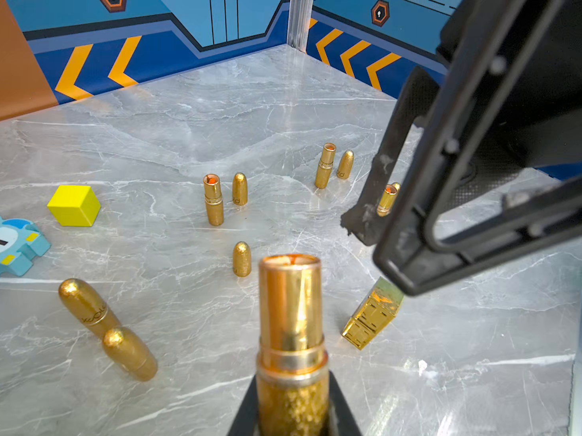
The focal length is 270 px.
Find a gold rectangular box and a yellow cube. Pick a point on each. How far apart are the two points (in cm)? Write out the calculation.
Gold rectangular box: pixel (375, 313), depth ≈ 20.8 cm
Yellow cube: pixel (74, 205), depth ≈ 26.6 cm
Gap across the image ≈ 29.5 cm
Depth gap = 26.6 - 20.8 = 5.8 cm
Distance = sqrt(gap across the image^2 + depth gap^2) = sqrt(29.5^2 + 5.8^2) = 30.1 cm
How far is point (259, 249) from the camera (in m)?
0.302
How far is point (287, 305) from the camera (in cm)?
6.2
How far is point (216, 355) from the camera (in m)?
0.231
